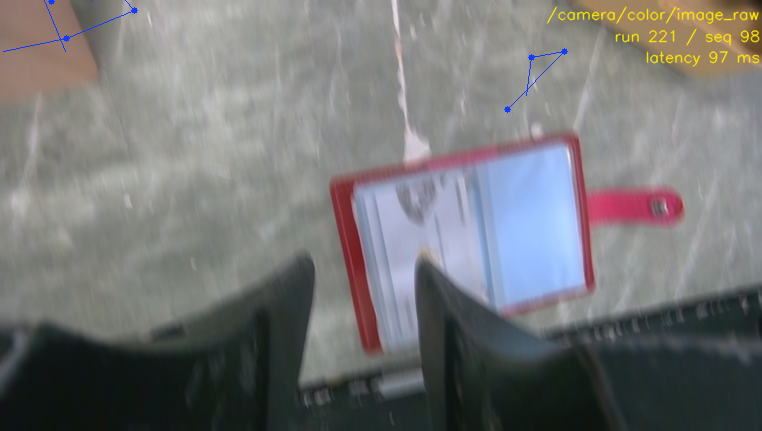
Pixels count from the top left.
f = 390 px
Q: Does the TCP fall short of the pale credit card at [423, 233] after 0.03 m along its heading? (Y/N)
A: Y
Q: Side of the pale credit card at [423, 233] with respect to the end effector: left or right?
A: right
